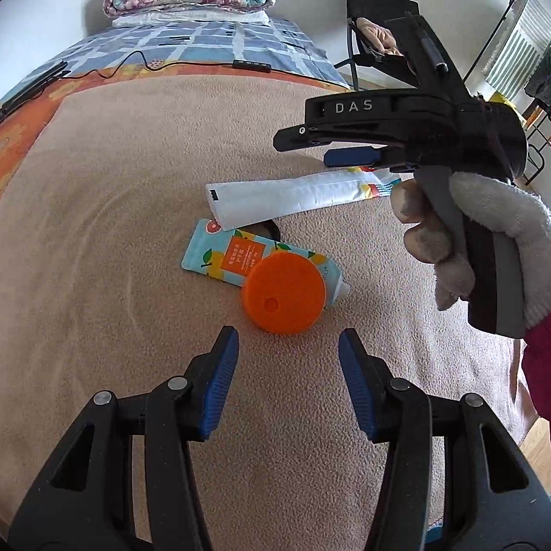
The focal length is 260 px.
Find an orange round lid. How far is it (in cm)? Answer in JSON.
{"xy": [285, 289], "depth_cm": 13.5}
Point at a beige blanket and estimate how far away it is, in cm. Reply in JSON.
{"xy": [84, 301], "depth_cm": 12.4}
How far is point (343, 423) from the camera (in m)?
0.134
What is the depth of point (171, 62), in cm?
31.0
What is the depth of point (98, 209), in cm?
15.3
